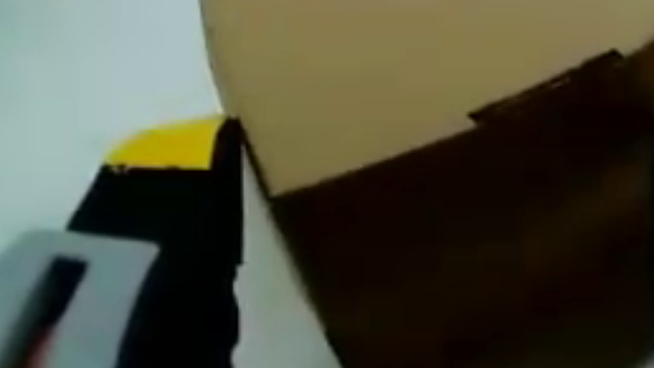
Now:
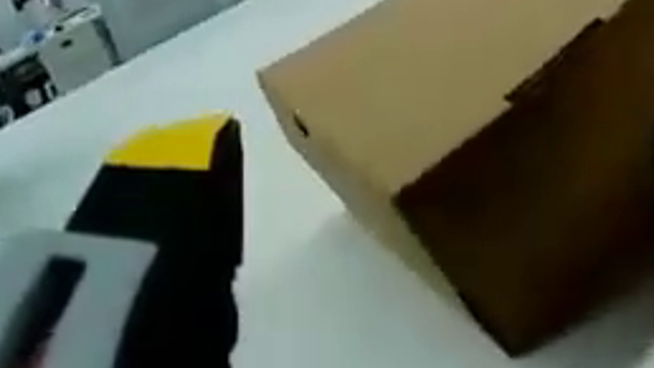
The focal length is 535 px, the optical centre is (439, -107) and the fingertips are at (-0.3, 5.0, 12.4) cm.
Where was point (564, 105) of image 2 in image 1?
[535, 142]
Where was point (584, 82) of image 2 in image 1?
[566, 124]
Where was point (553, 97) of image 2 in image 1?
[525, 132]
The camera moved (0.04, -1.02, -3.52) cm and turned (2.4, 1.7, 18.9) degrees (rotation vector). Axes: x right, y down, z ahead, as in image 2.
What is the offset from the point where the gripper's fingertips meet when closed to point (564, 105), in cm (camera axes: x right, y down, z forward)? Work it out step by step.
In image 1: (535, 142)
Lens distortion: too large to triangulate
Depth by eye ≈ 14.0 cm
Right of the camera ≈ 3.5 cm
Down from the camera ≈ 6.0 cm
From the fingertips = (right, down, depth) − fingertips = (3.5, 6.0, 14.0) − (-0.3, 5.0, 12.4) = (3.8, 1.0, 1.6) cm
Between the fingers? no
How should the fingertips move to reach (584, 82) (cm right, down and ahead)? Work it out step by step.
In image 1: (566, 124)
Lens distortion: too large to triangulate
Depth by eye ≈ 14.6 cm
Right of the camera ≈ 4.2 cm
Down from the camera ≈ 5.5 cm
From the fingertips = (right, down, depth) − fingertips = (4.2, 5.5, 14.6) − (-0.3, 5.0, 12.4) = (4.5, 0.5, 2.2) cm
Between the fingers? no
